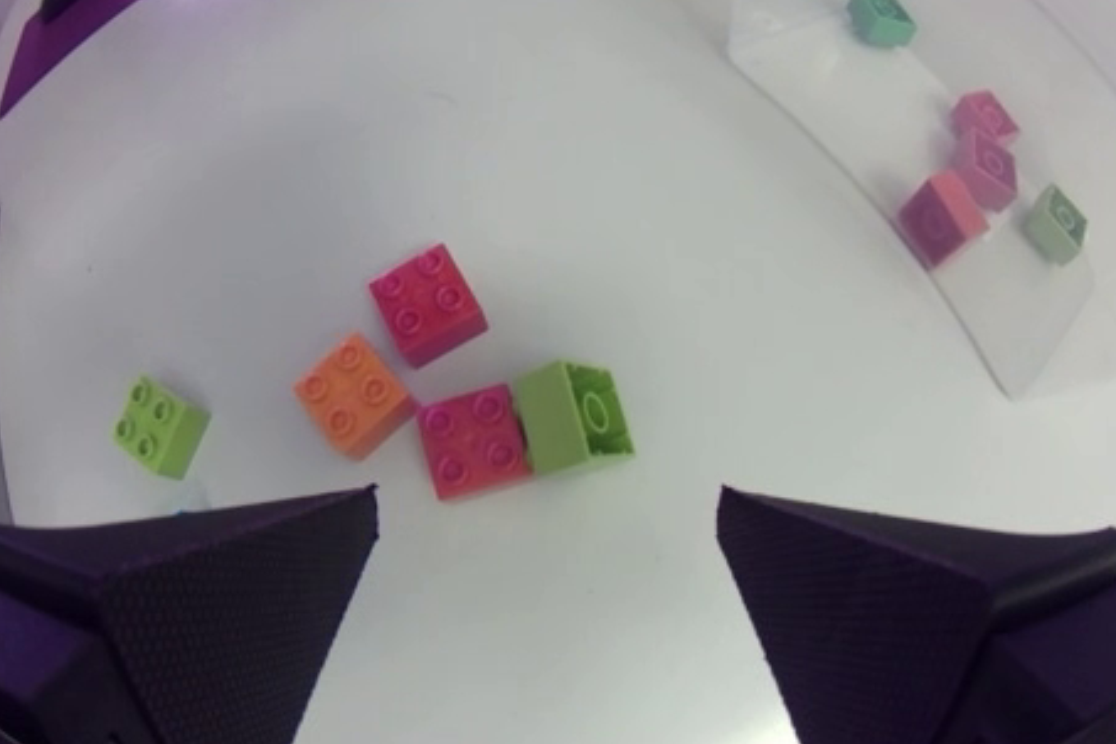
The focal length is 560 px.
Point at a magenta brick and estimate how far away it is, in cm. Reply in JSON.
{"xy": [432, 311], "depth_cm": 18.9}
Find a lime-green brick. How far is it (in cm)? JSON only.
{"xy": [880, 18], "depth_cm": 17.2}
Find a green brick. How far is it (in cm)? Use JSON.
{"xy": [158, 434], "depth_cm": 17.7}
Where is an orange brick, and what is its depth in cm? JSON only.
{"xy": [355, 397], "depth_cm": 18.1}
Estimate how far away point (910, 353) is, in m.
0.20
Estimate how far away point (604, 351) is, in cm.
20.4
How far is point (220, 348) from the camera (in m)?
0.21
